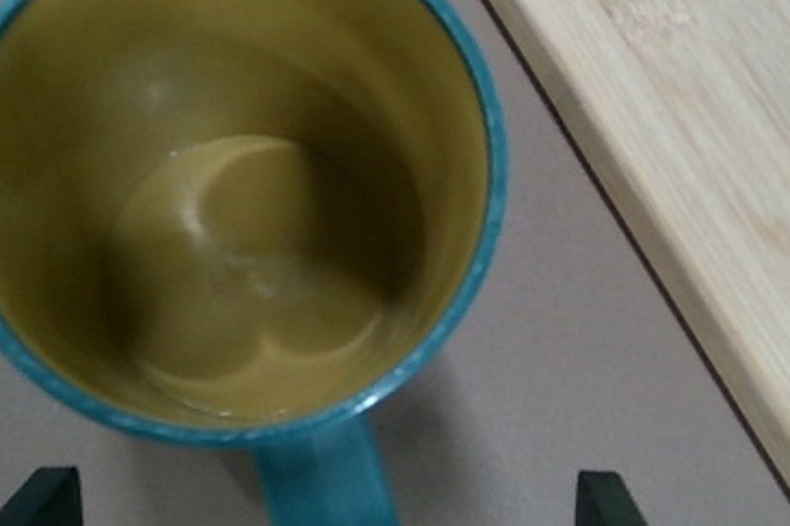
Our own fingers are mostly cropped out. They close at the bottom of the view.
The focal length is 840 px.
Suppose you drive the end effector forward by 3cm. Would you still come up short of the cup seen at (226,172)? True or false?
True.

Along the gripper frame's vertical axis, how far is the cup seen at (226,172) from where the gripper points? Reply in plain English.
Move the gripper 6.5cm up.

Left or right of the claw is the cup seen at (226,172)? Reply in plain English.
For the cup seen at (226,172), it's left.

